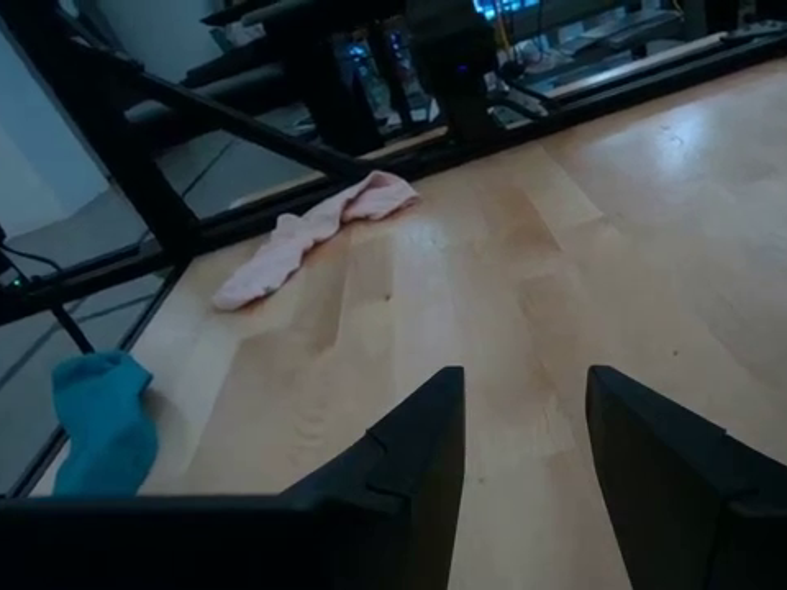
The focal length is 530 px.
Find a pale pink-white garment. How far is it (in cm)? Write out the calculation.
Location: (366, 202)
Edges: (214, 293), (397, 177)
Apparent size = √((397 − 214)² + (293 − 177)²) = 217 px
True size ≈ 21.5 cm
Depth = focal length × true size ÷ apparent size = 530 × 21.5 ÷ 217 = 52.5 cm
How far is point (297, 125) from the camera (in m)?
0.957
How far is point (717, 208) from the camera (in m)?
0.376
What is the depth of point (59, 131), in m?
3.822
